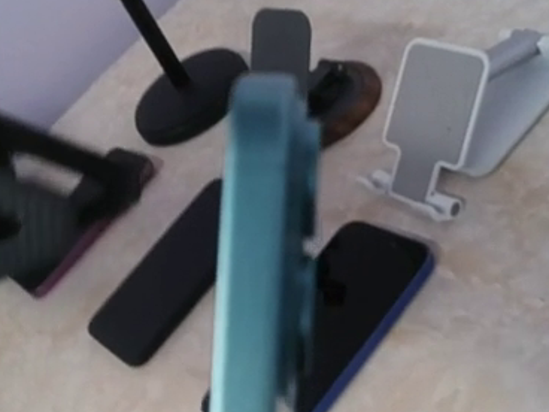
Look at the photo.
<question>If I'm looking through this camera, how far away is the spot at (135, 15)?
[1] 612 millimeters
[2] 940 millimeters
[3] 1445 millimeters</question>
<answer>[1] 612 millimeters</answer>
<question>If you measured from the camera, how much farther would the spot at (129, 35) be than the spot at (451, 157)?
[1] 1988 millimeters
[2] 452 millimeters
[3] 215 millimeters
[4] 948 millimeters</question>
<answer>[2] 452 millimeters</answer>
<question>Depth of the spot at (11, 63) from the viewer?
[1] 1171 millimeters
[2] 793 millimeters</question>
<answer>[2] 793 millimeters</answer>
